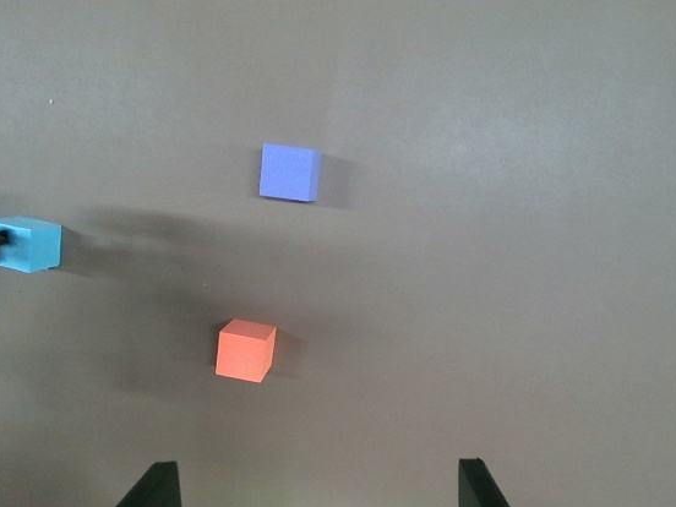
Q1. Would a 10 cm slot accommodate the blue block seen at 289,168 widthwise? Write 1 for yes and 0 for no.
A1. 1

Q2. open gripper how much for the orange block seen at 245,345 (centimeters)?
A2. I'd say 7.1 cm.

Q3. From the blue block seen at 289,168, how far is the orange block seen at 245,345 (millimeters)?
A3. Just about 229 mm.

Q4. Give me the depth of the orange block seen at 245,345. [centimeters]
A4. I'd estimate 60.7 cm.

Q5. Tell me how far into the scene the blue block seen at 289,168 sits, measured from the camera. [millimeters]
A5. Its depth is about 555 mm.

